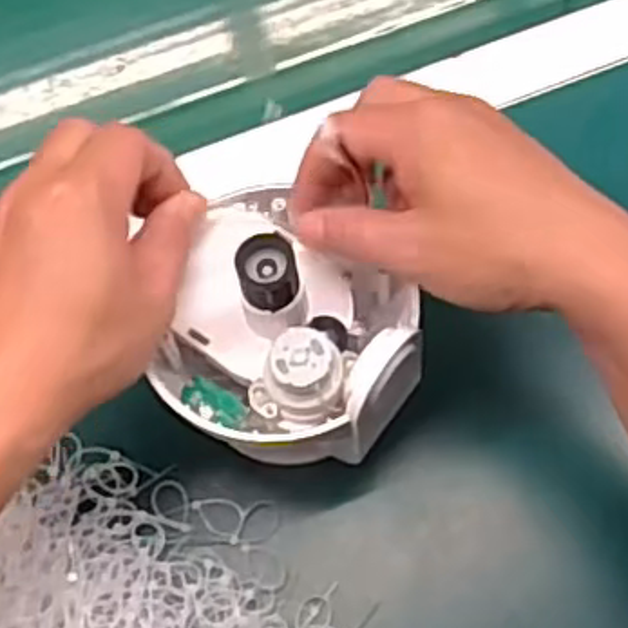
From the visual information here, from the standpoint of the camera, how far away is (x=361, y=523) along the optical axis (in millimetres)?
461

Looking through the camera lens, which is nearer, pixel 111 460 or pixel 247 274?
pixel 247 274

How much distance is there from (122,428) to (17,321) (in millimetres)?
134

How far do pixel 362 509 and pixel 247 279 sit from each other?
132mm

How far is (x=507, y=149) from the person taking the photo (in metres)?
0.36

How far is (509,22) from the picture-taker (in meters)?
0.60

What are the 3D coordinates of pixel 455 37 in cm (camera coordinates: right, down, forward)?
(8.4, -16.6, 60.0)

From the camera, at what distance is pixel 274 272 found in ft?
1.30

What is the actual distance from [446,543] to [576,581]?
5.7cm

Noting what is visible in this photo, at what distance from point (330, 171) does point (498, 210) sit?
83 millimetres

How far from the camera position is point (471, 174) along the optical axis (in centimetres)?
35.8

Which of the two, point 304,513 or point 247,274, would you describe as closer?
point 247,274

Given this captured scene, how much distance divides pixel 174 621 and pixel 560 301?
21.1cm

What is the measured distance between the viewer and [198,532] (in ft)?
1.51

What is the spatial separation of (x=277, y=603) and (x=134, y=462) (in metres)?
0.09

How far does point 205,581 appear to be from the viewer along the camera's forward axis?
446 mm

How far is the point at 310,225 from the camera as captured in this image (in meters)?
0.42

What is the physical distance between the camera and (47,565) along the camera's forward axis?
0.44 m

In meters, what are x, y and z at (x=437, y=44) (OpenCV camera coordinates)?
(0.073, -0.160, 0.596)

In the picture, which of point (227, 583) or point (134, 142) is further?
point (227, 583)

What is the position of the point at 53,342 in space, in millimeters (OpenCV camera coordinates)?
(-91, 10, 362)
